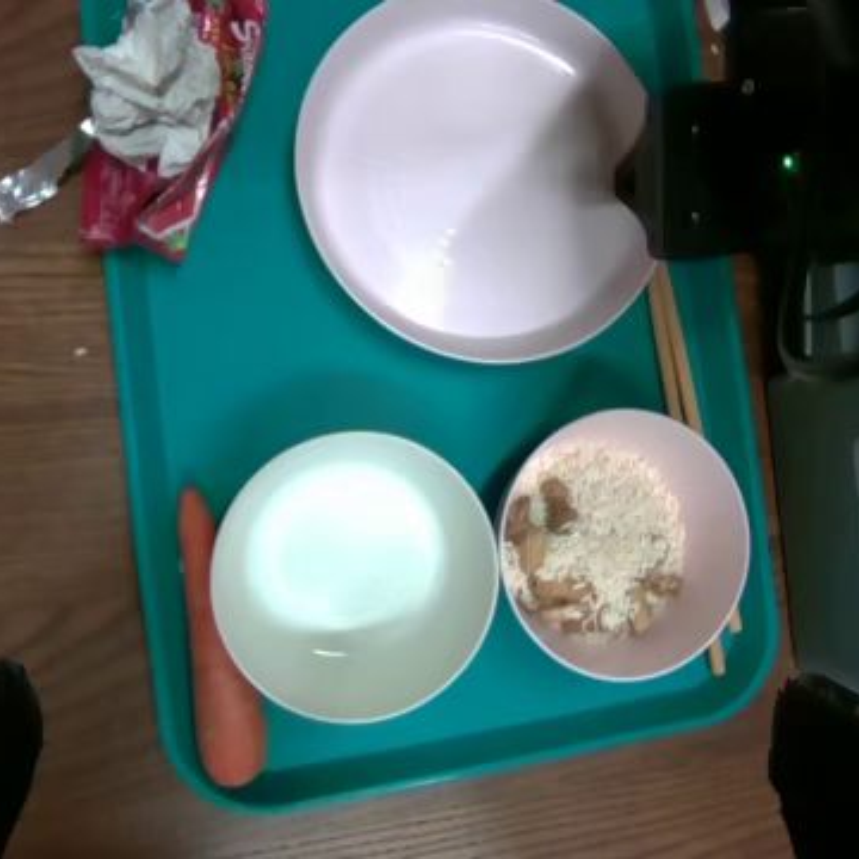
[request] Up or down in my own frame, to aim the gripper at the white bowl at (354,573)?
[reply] down
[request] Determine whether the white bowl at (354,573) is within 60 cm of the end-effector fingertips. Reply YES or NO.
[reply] YES
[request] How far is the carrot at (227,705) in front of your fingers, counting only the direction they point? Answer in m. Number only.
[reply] 0.173
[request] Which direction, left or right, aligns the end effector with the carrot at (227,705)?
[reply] left
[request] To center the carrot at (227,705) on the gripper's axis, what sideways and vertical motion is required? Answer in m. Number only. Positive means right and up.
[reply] [-0.076, -0.177]
